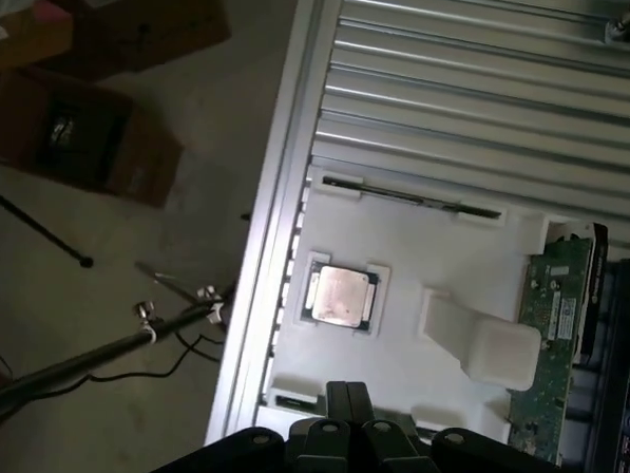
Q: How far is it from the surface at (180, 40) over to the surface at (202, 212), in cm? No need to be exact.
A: It's about 50 centimeters.
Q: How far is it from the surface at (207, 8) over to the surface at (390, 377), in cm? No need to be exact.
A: It's about 111 centimeters.
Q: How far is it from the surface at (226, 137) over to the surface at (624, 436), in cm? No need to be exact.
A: It's about 113 centimeters.
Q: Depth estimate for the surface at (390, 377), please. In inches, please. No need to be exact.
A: Roughly 13 inches.
